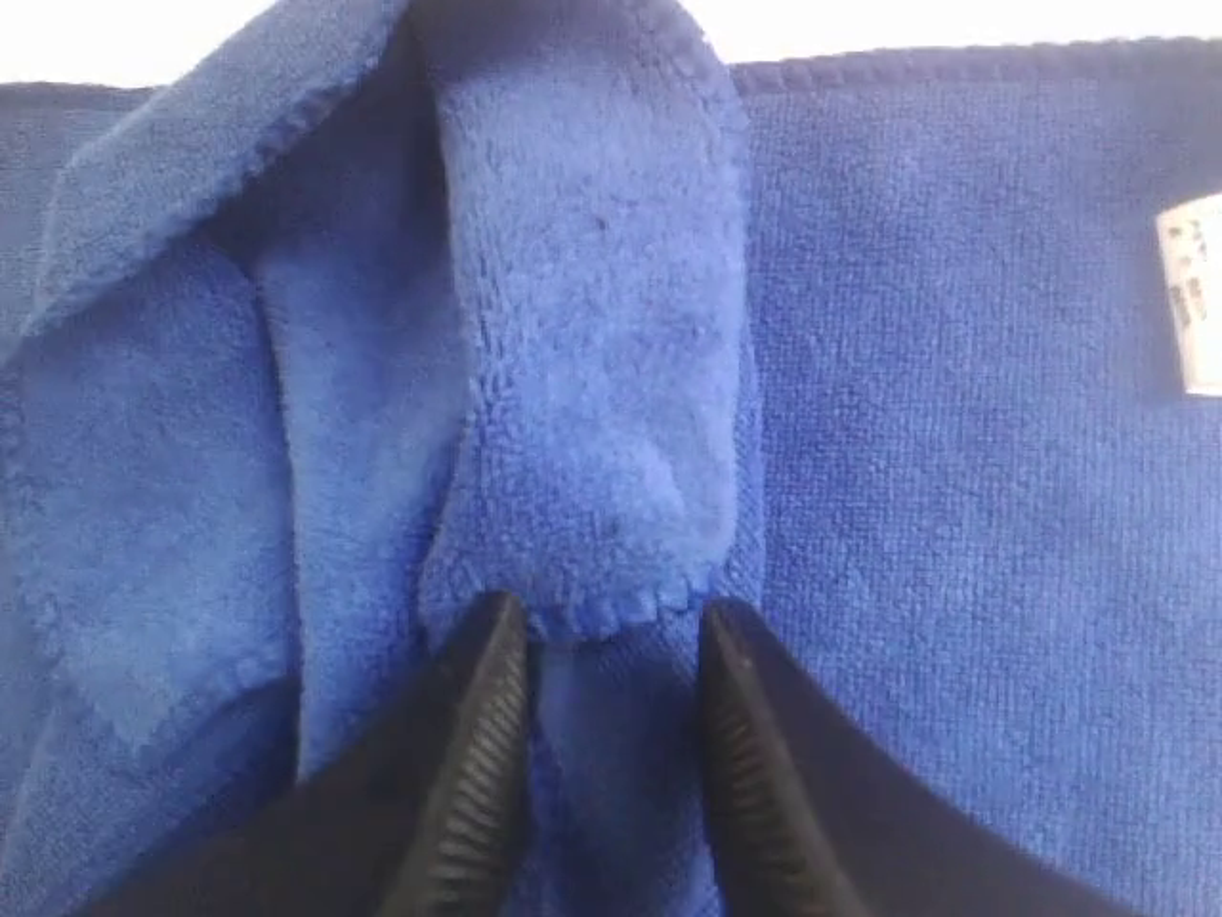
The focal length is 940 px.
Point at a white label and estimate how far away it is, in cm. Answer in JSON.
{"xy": [1192, 297], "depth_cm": 13.2}
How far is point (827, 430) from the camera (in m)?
0.15
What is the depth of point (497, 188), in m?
0.13
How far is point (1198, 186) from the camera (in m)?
0.14
